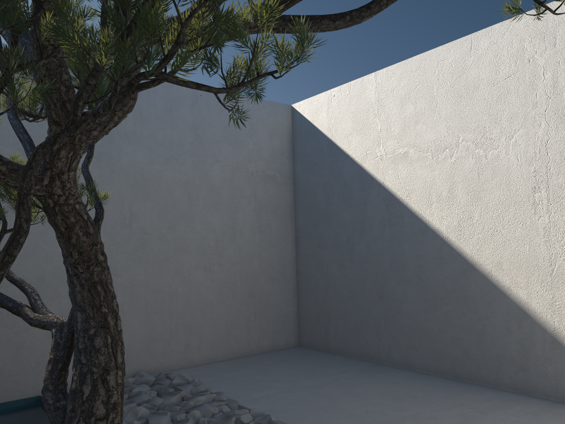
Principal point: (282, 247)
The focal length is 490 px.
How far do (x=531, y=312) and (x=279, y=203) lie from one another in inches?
112

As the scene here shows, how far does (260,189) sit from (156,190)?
119cm

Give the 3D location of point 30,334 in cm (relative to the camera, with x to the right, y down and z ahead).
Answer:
(-201, 69, 388)

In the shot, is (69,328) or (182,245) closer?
(69,328)

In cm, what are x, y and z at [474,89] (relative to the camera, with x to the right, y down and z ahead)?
(150, -124, 381)

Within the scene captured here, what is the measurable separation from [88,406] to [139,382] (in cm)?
299

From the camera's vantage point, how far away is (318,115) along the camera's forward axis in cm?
524

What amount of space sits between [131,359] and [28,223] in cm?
388

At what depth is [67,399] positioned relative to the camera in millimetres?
1334

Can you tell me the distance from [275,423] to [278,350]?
2.33m

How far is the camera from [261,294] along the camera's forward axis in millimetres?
5280

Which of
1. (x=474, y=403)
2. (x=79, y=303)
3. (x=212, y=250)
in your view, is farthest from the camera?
(x=212, y=250)

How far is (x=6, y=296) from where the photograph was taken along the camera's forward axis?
1.58m

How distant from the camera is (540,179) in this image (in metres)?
3.44

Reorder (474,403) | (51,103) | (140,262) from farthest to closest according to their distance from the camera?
(140,262) → (474,403) → (51,103)

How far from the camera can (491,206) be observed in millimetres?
3731

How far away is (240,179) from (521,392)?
3228 mm

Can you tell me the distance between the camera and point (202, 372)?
4500 mm

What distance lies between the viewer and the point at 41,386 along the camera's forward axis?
3.92 meters

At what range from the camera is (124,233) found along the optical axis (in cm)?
437

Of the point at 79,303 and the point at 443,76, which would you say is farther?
the point at 443,76

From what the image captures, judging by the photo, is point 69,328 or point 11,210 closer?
point 69,328

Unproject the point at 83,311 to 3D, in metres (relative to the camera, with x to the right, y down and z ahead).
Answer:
(-0.56, 0.18, 1.36)
